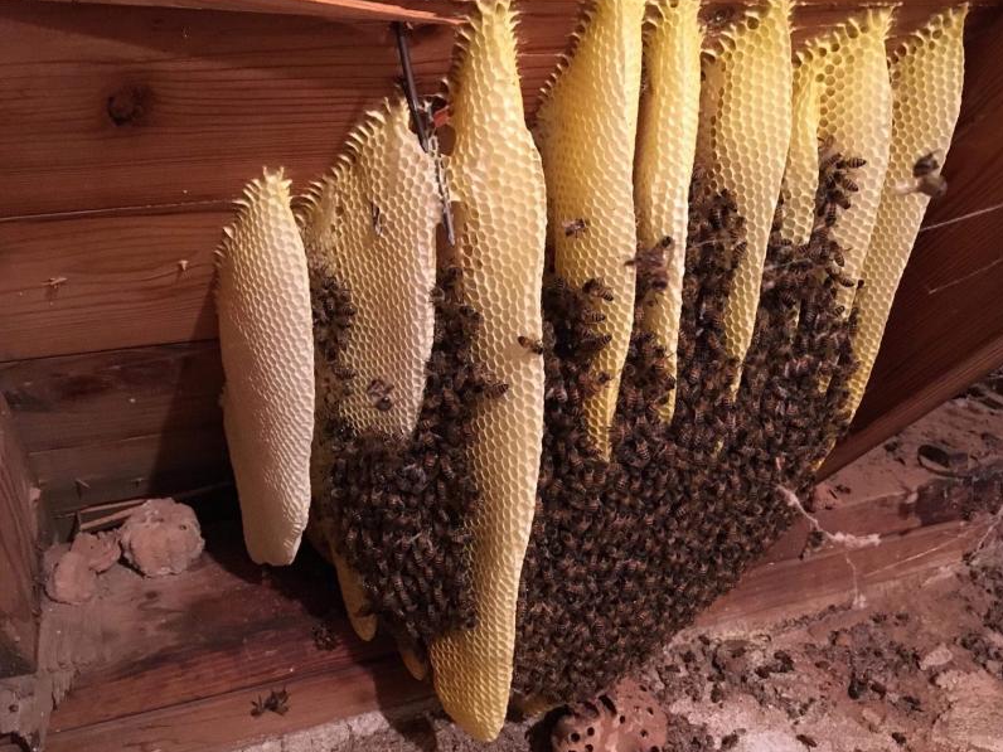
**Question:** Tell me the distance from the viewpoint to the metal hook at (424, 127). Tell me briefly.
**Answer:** About 19.6 inches from the camera.

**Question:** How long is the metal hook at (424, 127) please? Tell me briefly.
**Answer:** About 3.7 inches.

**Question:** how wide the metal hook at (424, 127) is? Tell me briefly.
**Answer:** About 0.3 inches across.

